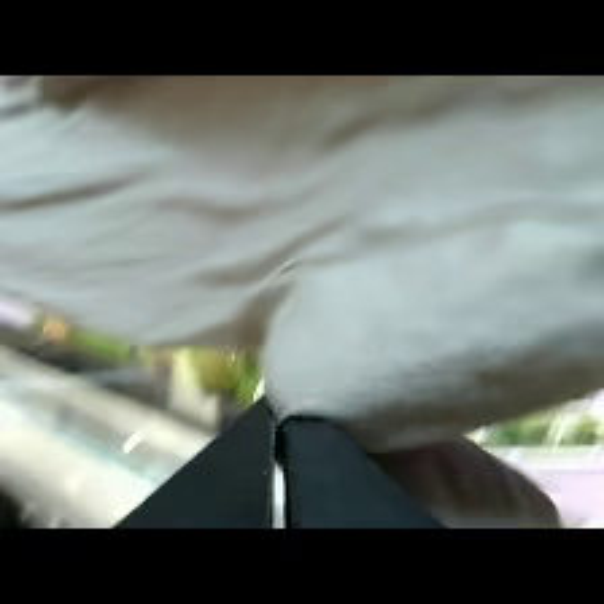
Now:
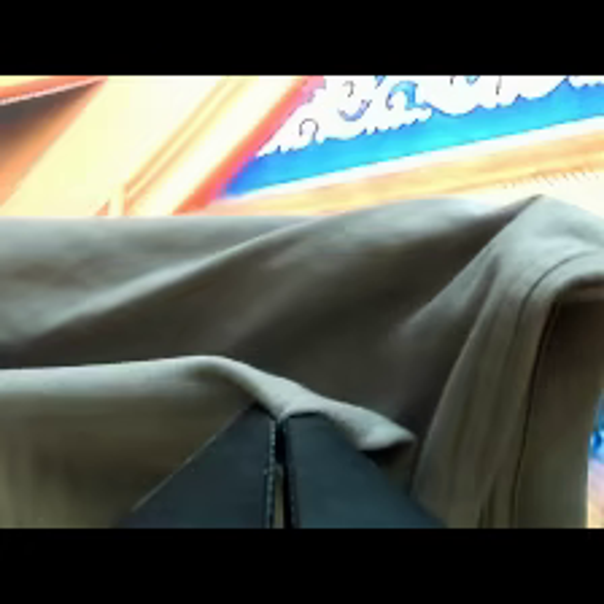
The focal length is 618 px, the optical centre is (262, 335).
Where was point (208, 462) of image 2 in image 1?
on the gripper
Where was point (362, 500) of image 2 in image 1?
on the gripper
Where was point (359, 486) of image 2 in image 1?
on the gripper
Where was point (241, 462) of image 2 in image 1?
on the gripper
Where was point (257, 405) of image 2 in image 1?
on the gripper
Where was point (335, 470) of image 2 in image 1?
on the gripper
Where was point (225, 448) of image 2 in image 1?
on the gripper
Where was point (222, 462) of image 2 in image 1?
on the gripper
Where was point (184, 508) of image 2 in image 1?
on the gripper
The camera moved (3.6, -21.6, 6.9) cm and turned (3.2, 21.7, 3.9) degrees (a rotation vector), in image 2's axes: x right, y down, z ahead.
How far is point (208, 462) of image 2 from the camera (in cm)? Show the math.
Match in image 1: it moves with the camera, so can't triangulate
Estimated depth ≈ 12.1 cm
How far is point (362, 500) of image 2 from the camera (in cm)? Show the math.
Match in image 1: it moves with the camera, so can't triangulate
Estimated depth ≈ 10.6 cm
